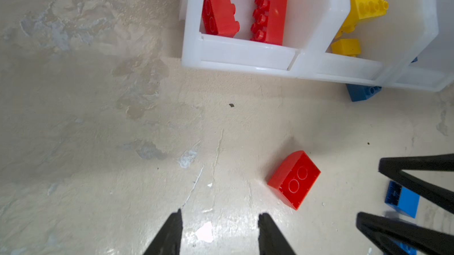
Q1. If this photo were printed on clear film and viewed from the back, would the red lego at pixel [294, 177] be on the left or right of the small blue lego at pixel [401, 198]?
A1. right

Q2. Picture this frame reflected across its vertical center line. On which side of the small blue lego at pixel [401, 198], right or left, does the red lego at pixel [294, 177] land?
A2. right

